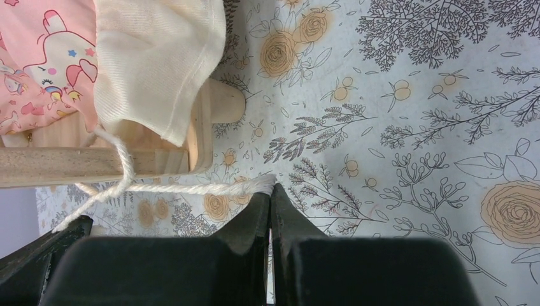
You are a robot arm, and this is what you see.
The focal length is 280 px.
- What distance separates pixel (186, 110) from the camera?
- 15.9 centimetres
- Is pixel (225, 233) more than 20 centimetres from where the picture was taken? Reply YES or NO.
- NO
- Which is the more distant of pixel (287, 19) and pixel (134, 97)?
- Pixel (287, 19)
- Between pixel (35, 180) and pixel (514, 154), how far is it?
- 26.4 centimetres
- Say the depth of pixel (514, 154).
- 16.7 centimetres
- Quick one: pixel (35, 180) or pixel (415, 205), which is farther out from the camera?
- Pixel (415, 205)
